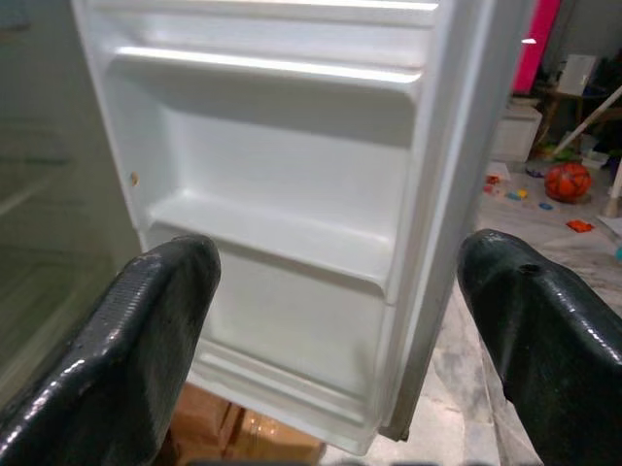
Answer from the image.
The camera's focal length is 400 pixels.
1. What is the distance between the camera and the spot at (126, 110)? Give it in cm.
44.1
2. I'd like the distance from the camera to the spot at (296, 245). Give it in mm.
460
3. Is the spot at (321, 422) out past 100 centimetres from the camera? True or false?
false
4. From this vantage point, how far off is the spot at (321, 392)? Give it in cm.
59.4
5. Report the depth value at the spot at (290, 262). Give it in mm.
474
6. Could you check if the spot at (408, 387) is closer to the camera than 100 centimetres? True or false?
true
